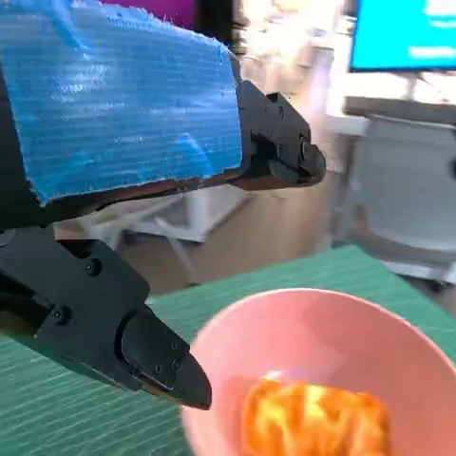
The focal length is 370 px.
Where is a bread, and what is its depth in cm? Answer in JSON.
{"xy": [315, 423], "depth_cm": 27.6}
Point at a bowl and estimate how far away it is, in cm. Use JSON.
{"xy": [385, 332], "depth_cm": 32.4}
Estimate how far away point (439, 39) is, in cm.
112.3
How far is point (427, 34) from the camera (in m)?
1.11
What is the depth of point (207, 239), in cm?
194.1
